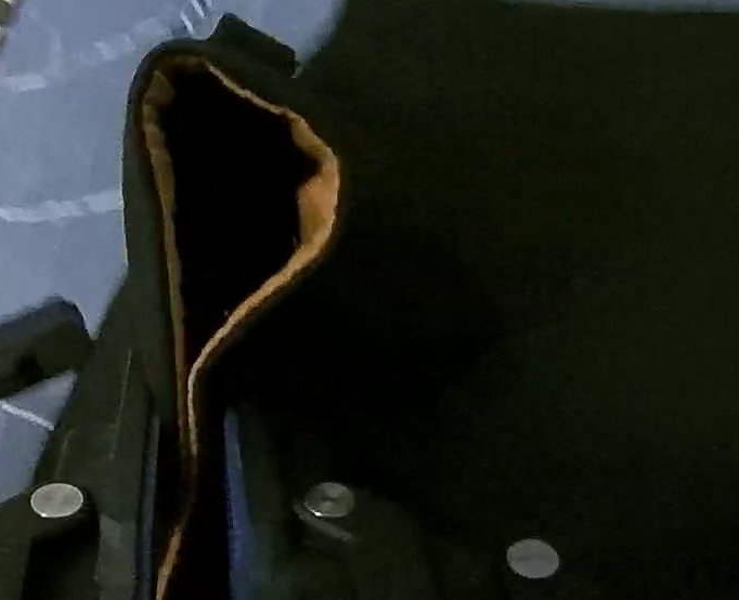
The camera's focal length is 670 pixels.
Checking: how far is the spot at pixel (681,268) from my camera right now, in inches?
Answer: 5.7 in
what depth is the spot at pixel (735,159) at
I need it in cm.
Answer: 14.3 cm
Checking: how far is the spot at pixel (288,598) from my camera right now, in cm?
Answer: 7.1 cm
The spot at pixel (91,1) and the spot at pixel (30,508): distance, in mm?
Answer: 501 mm
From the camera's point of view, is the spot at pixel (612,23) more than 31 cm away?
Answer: No
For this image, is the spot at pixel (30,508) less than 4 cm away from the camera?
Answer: No
